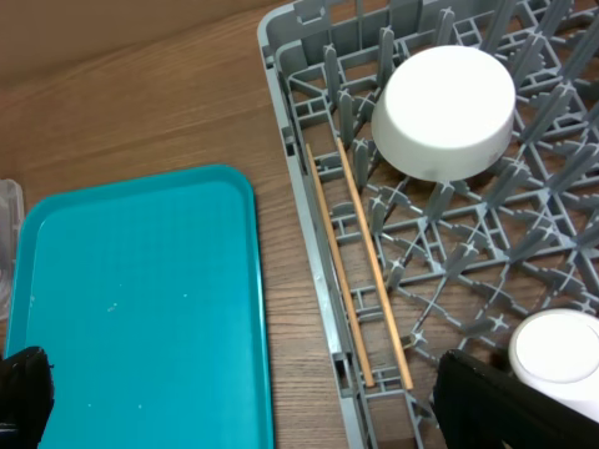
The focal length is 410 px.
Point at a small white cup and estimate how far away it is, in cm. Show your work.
Position in the image: (443, 111)
Edges: (434, 180), (453, 46)
Size in pixels = √((453 − 434)² + (180 − 46)²) = 135 px
Physical size ≈ 11.3 cm
Depth = focal length × physical size / size in pixels = 410 × 11.3 / 135 = 34.3 cm
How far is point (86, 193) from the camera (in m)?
0.505
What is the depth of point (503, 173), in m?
0.340
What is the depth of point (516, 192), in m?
0.368
